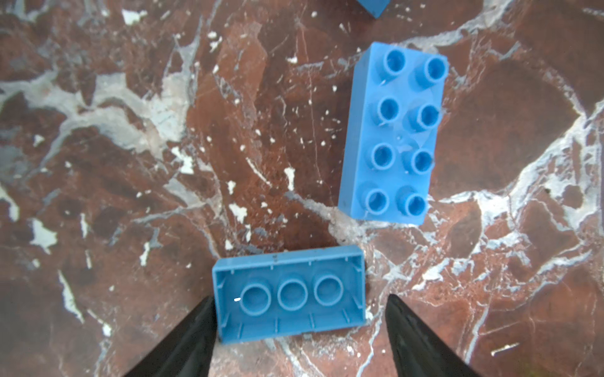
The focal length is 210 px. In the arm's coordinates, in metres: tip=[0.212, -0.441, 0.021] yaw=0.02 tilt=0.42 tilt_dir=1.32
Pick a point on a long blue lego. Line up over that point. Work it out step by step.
Long blue lego: at (395, 115)
Where the gripper would land: (298, 309)
Error right in the picture ≈ 0.035 m
Error up in the picture ≈ 0.076 m
Picture right, in the arm's axes = (cos(yaw), sin(yaw)) = (cos(0.02), sin(0.02)) = (1.000, 0.020)
Picture up, in the arm's axes = (-sin(yaw), cos(yaw)) = (-0.020, 1.000)
Move = error right × picture right + error up × picture up = 0.035 × (1.000, 0.020) + 0.076 × (-0.020, 1.000) = (0.033, 0.077) m
Goal = tip + move = (0.212, -0.441) + (0.033, 0.077) = (0.245, -0.364) m
Distance to move = √(0.033² + 0.077²) = 0.084 m
Already lined up (within 0.02 m)? 0.084 ≥ 0.02, so no
